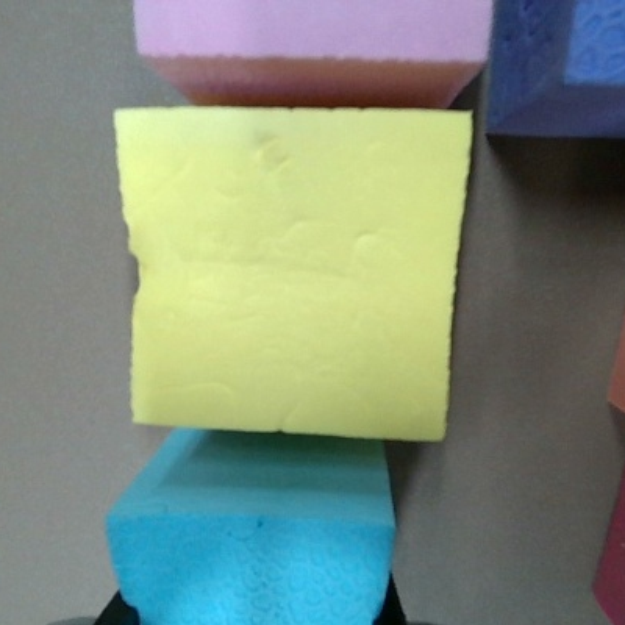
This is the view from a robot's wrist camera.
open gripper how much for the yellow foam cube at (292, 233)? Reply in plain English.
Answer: The physical width of the yellow foam cube at (292, 233) comes out to 2.2in.
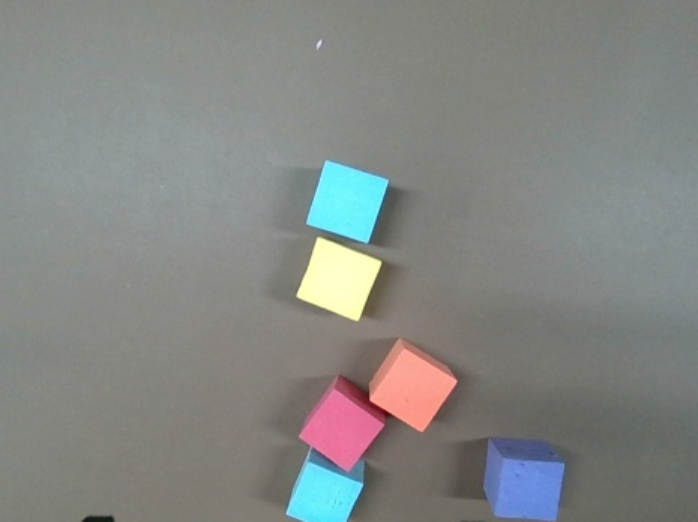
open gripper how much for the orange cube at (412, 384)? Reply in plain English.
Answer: The physical width of the orange cube at (412, 384) comes out to 2.6in.
